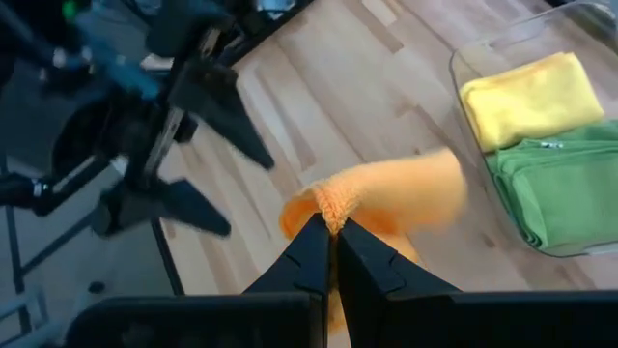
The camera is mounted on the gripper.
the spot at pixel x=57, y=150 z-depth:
17 centimetres
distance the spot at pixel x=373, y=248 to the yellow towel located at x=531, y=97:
43 centimetres
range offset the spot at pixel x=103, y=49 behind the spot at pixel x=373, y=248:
15 centimetres
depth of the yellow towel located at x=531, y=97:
40 centimetres
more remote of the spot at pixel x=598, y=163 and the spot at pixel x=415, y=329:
the spot at pixel x=598, y=163
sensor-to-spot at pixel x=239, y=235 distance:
53 centimetres
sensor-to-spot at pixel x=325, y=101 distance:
54 centimetres
